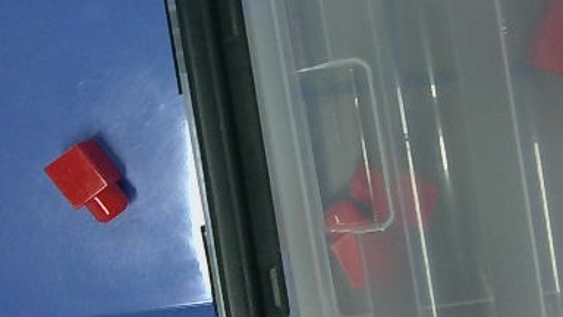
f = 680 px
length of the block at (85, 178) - 59 mm.
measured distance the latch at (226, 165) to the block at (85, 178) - 195 mm.
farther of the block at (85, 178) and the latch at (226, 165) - The block.
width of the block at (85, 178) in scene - 40 mm.
